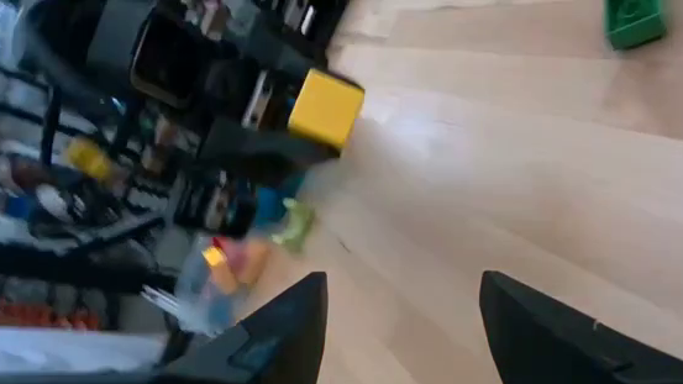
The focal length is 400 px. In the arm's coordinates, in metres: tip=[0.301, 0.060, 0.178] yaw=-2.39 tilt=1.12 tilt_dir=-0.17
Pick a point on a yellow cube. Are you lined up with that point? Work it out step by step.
Yellow cube: at (329, 104)
Going straight down, the gripper lands at: (658, 348)
Gap right in the image: about -0.059 m
Gap up in the image: about 0.108 m
Image right, in the arm's axes = (cos(yaw), sin(yaw)) = (cos(-2.39), sin(-2.39)) = (-0.731, -0.683)
Image up, in the arm's axes = (-sin(yaw), cos(yaw)) = (0.683, -0.731)
Move = gap right * image right + gap up * image up = -0.059 * (-0.731, -0.683) + 0.108 * (0.683, -0.731) = (0.117, -0.039) m
Target = tip + move = (0.301, 0.060) + (0.117, -0.039) = (0.418, 0.021) m
Length of the move = sqrt(0.117^2 + (-0.039)^2) = 0.123 m
Lined up (within 0.02 m)? 0.123 >= 0.02, so no
